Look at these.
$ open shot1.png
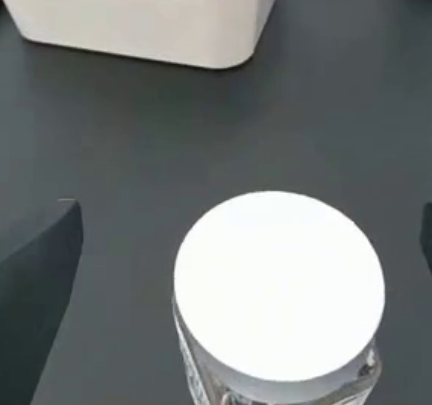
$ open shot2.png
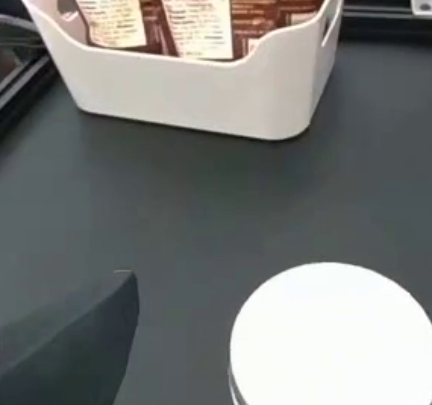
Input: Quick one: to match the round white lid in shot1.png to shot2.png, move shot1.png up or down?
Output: Down
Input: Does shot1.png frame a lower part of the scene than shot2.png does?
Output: Yes
